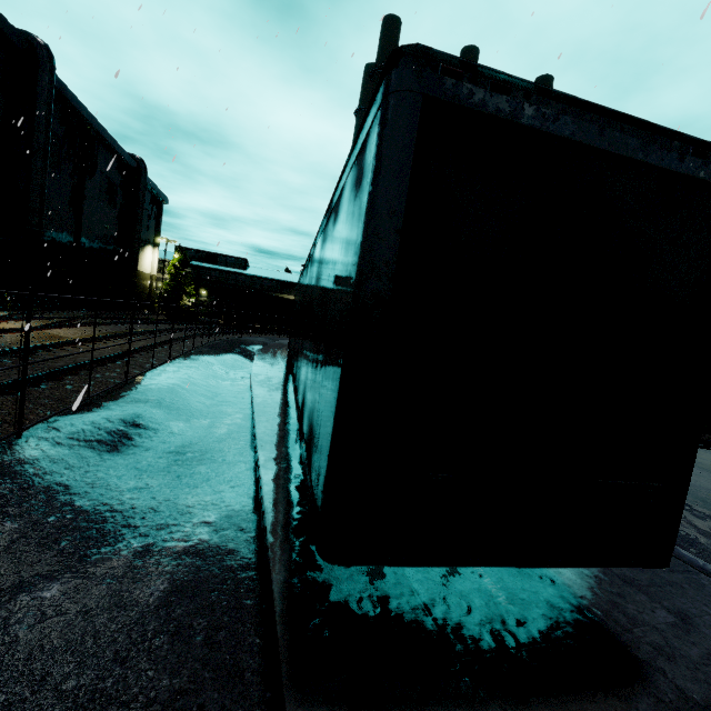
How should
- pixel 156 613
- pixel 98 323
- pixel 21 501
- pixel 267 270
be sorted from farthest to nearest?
pixel 267 270 → pixel 98 323 → pixel 21 501 → pixel 156 613

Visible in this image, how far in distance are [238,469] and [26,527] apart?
107 inches

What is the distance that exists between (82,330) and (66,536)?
1727cm

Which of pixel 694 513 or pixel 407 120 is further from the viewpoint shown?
pixel 694 513

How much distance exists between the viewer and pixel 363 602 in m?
2.98

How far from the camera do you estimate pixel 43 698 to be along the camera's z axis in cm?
236

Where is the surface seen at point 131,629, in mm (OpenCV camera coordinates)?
(-1846, 2258, 2932)

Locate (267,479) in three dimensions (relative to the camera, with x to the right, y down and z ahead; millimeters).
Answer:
(-1219, 1710, 4906)

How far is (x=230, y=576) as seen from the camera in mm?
3676

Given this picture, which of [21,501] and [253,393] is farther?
[253,393]

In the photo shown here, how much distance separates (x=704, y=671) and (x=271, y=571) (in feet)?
11.7

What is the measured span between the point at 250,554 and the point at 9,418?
485 centimetres

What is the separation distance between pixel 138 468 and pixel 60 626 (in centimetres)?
298

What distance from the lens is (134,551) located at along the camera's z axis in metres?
3.81

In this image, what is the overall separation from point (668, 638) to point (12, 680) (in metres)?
5.12

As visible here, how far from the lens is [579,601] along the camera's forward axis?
340 centimetres

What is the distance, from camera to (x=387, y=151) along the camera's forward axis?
190 cm

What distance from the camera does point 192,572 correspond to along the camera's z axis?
364 cm

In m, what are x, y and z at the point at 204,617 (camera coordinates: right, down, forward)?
(-1.33, 2.32, 3.15)

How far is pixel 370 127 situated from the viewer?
2244 mm

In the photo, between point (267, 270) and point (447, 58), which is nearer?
point (447, 58)

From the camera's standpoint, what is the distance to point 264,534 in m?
3.83

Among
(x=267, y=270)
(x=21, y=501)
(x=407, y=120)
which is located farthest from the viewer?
(x=267, y=270)
